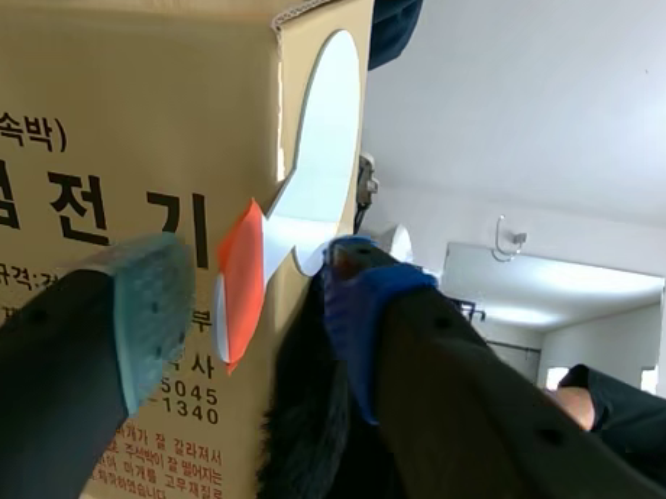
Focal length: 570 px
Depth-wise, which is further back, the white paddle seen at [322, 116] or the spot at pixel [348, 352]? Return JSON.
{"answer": "white paddle seen at [322, 116]"}

